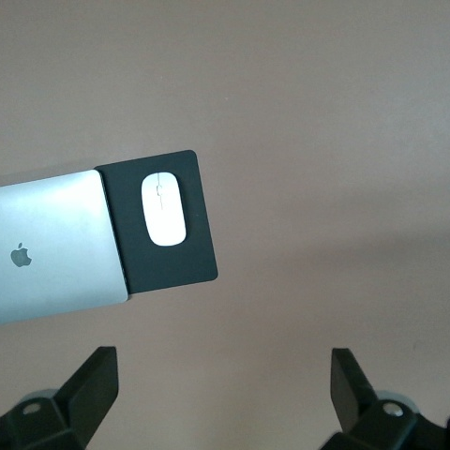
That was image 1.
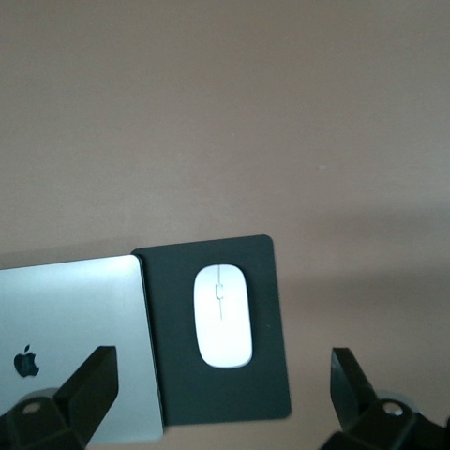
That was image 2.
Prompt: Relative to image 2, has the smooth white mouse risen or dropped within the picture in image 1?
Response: Risen

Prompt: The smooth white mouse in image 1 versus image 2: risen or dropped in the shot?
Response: Risen

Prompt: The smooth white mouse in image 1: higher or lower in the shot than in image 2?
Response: Higher

